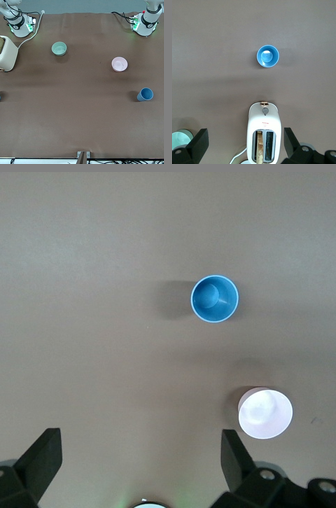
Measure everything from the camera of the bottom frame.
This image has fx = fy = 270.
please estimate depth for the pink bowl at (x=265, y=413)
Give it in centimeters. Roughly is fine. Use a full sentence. The distance from the camera to the pink bowl at (x=265, y=413) is 64 centimeters.
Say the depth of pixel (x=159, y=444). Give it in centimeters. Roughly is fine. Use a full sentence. From where the picture was taken, pixel (x=159, y=444) is about 66 centimeters away.
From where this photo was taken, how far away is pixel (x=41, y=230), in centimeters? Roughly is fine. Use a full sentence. The z-distance from the camera to pixel (x=41, y=230) is 55 centimeters.
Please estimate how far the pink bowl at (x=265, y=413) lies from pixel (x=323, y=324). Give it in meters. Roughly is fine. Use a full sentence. Pixel (x=323, y=324) lies at a distance from the pink bowl at (x=265, y=413) of about 0.24 meters.
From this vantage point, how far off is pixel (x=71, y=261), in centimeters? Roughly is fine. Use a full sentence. Pixel (x=71, y=261) has a depth from the camera of 56 centimeters.
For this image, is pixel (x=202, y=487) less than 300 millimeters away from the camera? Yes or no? No
